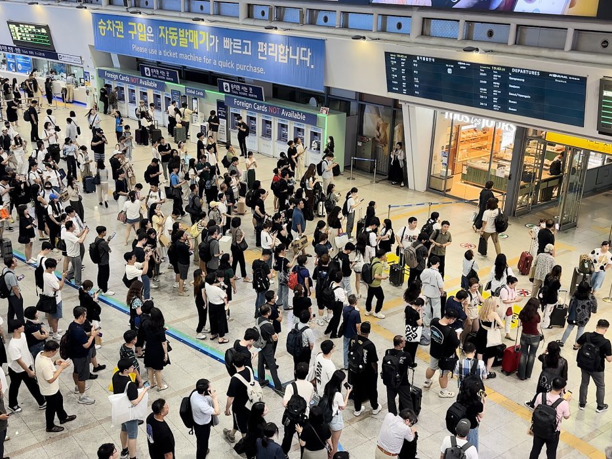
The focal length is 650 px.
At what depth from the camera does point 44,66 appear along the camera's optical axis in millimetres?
35320

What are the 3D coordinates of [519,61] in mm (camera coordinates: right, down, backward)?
(4860, -3824, -14740)

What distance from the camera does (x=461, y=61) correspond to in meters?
15.9

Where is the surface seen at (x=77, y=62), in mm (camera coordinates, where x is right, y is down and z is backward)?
(-10711, -7813, -30633)

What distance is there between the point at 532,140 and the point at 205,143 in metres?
12.4

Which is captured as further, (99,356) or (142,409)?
(99,356)

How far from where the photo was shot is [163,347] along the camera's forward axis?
30.0 feet

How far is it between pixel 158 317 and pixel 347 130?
45.3 feet

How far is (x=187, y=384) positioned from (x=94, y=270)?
5043mm

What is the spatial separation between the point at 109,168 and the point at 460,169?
451 inches

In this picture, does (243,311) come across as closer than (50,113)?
Yes

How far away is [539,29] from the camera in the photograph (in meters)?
15.1

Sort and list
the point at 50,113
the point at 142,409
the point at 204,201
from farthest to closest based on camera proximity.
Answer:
the point at 50,113, the point at 204,201, the point at 142,409

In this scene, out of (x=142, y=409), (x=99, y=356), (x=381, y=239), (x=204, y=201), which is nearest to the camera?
(x=142, y=409)

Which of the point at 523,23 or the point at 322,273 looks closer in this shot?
the point at 322,273

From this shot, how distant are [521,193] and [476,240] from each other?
2.73 meters

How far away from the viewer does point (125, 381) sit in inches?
301

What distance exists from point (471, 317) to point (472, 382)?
265 centimetres

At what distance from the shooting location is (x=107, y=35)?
2795cm

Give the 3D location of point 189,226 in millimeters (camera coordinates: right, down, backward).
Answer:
(-2926, -74, -16370)

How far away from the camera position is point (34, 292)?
12839mm

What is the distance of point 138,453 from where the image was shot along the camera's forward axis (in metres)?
8.40

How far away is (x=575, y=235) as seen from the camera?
648 inches
